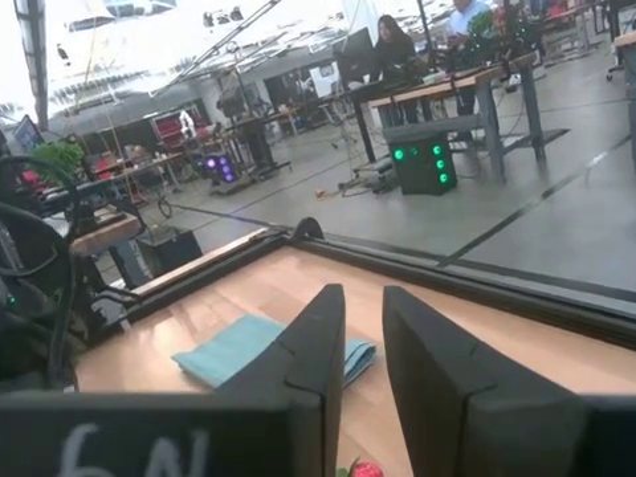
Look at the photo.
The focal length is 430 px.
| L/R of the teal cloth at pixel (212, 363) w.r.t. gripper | Left. |
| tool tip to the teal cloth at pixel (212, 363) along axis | 11.7 in. |
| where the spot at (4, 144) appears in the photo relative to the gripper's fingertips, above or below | Above. |
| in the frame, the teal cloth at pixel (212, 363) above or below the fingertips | Below. |
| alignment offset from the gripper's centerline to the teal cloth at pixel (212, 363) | Left 5.4 in and down 9.6 in. |
